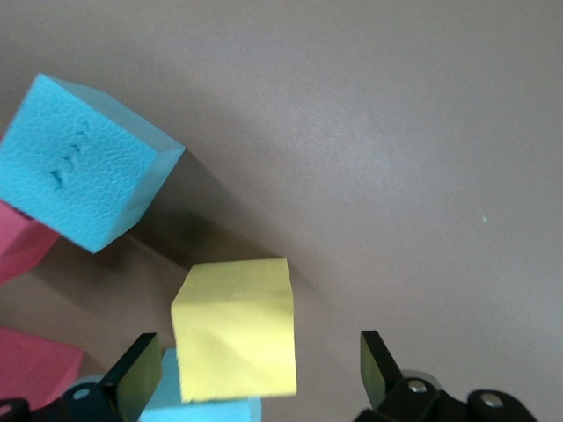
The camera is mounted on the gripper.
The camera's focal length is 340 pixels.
In gripper-forward terms, how far away is the yellow foam cube at pixel (235, 328) from the tips? Report lengths in centimeters. Answer: 0.8
Which direction and how far sideways to align the fingertips with the yellow foam cube at pixel (235, 328)? Report lengths in centimeters. Answer: left 1.3
